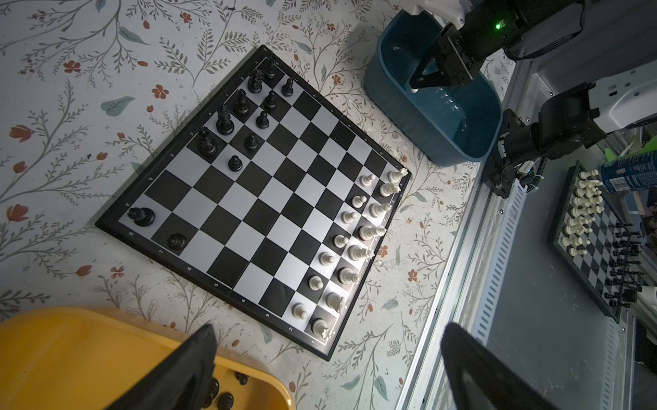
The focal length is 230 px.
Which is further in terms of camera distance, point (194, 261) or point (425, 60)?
point (425, 60)

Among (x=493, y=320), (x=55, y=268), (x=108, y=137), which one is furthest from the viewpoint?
(x=493, y=320)

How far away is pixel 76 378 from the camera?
8.26 inches

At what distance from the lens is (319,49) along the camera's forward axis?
371 millimetres

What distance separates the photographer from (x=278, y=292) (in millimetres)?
272

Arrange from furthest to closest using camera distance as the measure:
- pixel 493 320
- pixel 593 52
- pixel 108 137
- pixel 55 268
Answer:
pixel 593 52 > pixel 493 320 > pixel 108 137 > pixel 55 268

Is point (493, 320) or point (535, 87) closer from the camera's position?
point (493, 320)

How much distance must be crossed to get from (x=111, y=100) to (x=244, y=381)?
12.86 inches

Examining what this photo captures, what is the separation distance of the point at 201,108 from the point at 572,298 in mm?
774

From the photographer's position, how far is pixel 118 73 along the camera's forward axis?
0.869ft

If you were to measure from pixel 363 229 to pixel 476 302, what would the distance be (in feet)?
0.84

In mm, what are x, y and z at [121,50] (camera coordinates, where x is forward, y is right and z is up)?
(270, -243, 169)

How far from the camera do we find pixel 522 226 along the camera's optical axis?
0.48m

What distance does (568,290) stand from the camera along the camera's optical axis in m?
0.50

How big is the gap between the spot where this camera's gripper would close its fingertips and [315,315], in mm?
204

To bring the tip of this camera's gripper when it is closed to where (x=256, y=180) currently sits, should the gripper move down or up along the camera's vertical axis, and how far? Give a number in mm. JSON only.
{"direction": "up", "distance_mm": 78}

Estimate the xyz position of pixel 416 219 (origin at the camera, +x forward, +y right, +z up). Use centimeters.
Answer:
(38.4, 14.6, -2.3)

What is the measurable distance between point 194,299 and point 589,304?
0.78m

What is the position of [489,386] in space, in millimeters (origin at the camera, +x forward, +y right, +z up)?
(68, 48, -51)

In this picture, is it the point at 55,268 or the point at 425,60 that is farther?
the point at 425,60

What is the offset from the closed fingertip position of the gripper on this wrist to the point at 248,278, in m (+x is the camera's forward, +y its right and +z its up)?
(0.169, -0.090, -0.028)

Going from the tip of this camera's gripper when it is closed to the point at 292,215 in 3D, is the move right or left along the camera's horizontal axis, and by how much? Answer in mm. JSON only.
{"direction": "left", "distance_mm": 45}

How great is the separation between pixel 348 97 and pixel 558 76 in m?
0.62

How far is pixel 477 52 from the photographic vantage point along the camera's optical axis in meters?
0.30

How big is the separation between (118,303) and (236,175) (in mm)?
168

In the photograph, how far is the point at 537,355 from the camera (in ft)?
1.41

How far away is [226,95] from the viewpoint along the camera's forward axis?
0.29 meters
